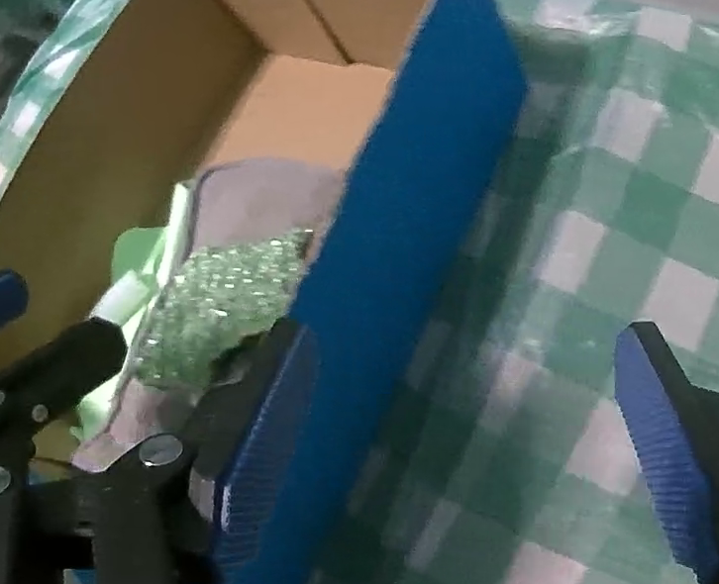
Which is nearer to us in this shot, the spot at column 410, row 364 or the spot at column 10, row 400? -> That would be the spot at column 10, row 400.
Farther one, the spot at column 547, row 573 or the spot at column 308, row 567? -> The more distant is the spot at column 308, row 567.
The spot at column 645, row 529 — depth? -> It's 22.8 cm away.
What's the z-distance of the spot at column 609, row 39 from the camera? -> 28.2 cm.
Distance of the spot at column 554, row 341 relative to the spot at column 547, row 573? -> About 10.3 cm.
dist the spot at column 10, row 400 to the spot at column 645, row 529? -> They're about 23.6 cm apart.
